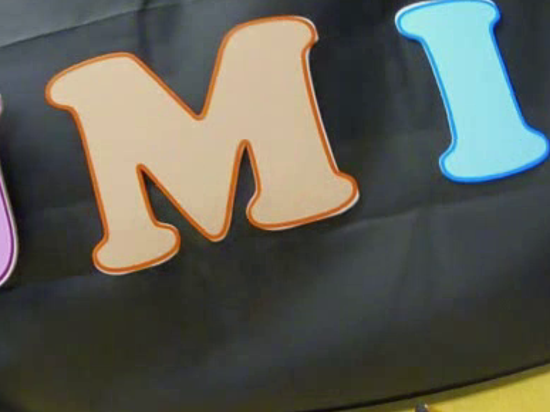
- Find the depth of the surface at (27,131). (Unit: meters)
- Roughly 0.596 meters from the viewpoint.
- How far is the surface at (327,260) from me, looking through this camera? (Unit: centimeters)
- The surface at (327,260) sits about 61.5 centimeters away.
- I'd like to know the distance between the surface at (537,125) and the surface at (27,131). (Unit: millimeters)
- 743 millimeters or so.
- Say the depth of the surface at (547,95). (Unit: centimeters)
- The depth is 55.7 centimeters.
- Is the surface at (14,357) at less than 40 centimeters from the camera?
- No
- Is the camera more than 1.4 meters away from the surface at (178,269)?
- No
